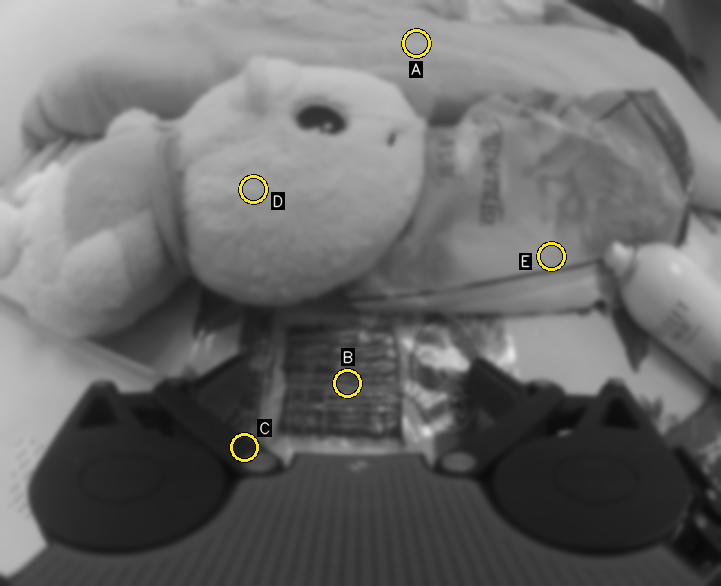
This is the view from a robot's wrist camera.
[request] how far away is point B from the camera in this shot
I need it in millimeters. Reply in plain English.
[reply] Judging by eye, point B is 149 mm from the camera.
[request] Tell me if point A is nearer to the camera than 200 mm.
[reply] no
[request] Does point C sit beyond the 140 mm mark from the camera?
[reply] no
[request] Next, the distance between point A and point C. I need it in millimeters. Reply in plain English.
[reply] The segment joining point A and point C has a length of 345 mm.
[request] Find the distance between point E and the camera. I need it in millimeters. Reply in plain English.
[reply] Relative to the camera, point E sits at a depth of 175 mm.
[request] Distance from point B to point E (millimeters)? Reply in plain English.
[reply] Point B lies at a distance from point E of about 135 mm.
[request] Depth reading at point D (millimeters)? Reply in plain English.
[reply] Point D lies at roughly 111 mm from the camera.
